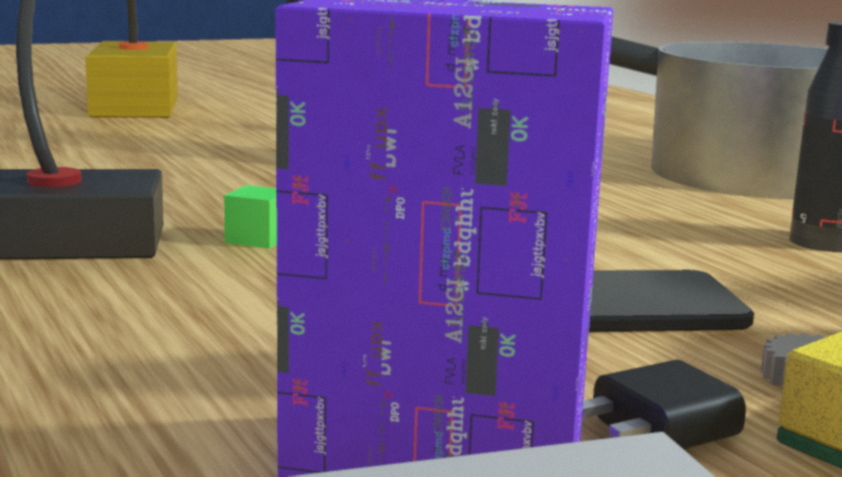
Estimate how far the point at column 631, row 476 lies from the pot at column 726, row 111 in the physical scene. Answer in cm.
The Euclidean distance from the pot at column 726, row 111 to the point at column 631, row 476 measures 58 centimetres.
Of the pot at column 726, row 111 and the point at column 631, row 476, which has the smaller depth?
Measured from the camera, the closer of the pot at column 726, row 111 and the point at column 631, row 476 is the point at column 631, row 476.
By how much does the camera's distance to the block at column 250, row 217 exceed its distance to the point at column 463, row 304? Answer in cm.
The extra depth of the block at column 250, row 217 over the point at column 463, row 304 is 30 centimetres.
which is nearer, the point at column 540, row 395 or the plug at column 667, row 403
Between the point at column 540, row 395 and the plug at column 667, row 403, the one closer to the camera is the point at column 540, row 395.
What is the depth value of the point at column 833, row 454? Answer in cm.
The point at column 833, row 454 has a depth from the camera of 41 centimetres.
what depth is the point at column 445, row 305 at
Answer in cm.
The camera is separated from the point at column 445, row 305 by 35 centimetres.
